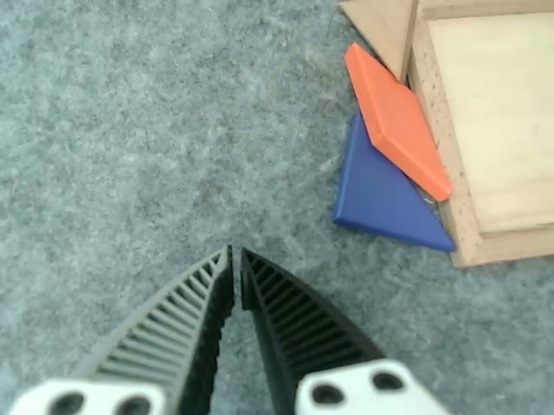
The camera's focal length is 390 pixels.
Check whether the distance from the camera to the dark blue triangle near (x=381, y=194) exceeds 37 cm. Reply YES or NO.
NO
